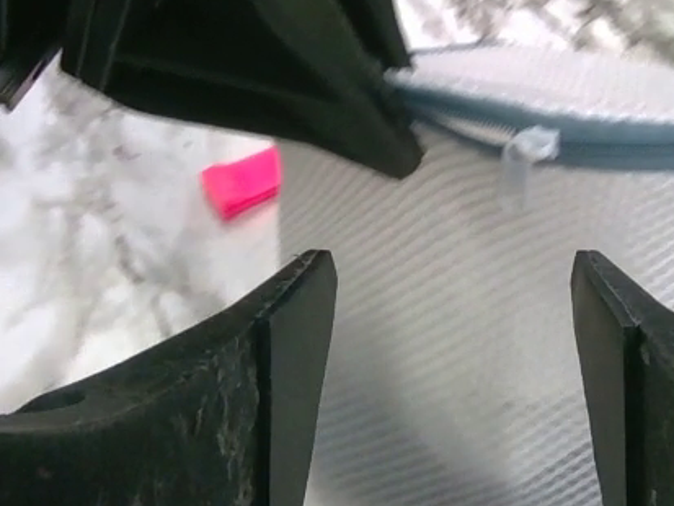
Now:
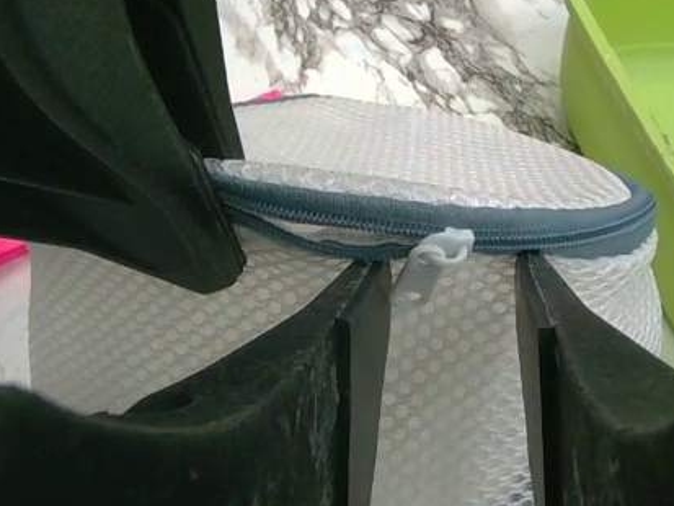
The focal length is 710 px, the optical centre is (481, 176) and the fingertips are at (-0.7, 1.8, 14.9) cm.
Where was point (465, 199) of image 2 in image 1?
[583, 108]
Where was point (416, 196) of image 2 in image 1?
[541, 103]
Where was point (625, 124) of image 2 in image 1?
out of view
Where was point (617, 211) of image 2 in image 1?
out of view
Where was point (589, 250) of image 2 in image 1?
out of view
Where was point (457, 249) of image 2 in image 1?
[543, 143]
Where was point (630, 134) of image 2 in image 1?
out of view
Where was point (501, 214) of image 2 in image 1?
[610, 122]
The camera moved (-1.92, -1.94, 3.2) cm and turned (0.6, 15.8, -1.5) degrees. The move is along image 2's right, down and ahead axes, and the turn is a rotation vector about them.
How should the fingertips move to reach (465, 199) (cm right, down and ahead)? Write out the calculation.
Match in image 1: (583, 108)
Lens distortion: small
Corrected for the turn = (583, 108) rotated by (-0.6, -15.8, 1.5) degrees = (388, 116)
Parallax in y = 116 - 199 = -83 px
Pixels from centre = 116 - 176 = -60 px
Depth = (focal length * move down - pixels from centre * move ahead) / parallax = (710 * (-1.94) - (-60) * 3.2) / (-83) = (-1377.4 - (-192)) / (-83) = -1185.4 / (-83) = 14.3 cm
Right of the camera = (x - centre x) * depth / focal length = (465 - 481) * 14.3 / 710 = -0.3 cm
Down from the camera = (y - centre y) * depth / focal length = (199 - 176) * 14.3 / 710 = 0.5 cm
Offset = (right, down, depth) - fingertips = (-0.3, 0.5, 14.3) - (-0.7, 1.8, 14.9) = (0.4, -1.3, -0.6) cm
If I closed now, would that point be between the fingertips? maybe
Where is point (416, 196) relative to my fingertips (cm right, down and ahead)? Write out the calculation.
Match in image 1: (541, 103)
Lens distortion: small
Corrected for the turn = (541, 103) rotated by (-0.6, -15.8, 1.5) degrees = (345, 109)
Parallax in y = 109 - 196 = -87 px
Pixels from centre = 109 - 176 = -67 px
Depth = (focal length * move down - pixels from centre * move ahead) / parallax = (710 * (-1.94) - (-67) * 3.2) / (-87) = (-1377.4 - (-214.4)) / (-87) = -1163 / (-87) = 13.4 cm
Right of the camera = (x - centre x) * depth / focal length = (416 - 481) * 13.4 / 710 = -1.2 cm
Down from the camera = (y - centre y) * depth / focal length = (196 - 176) * 13.4 / 710 = 0.4 cm
Offset = (right, down, depth) - fingertips = (-1.2, 0.4, 13.4) - (-0.7, 1.8, 14.9) = (-0.5, -1.4, -1.5) cm
If I closed now, would that point be between the fingertips? no
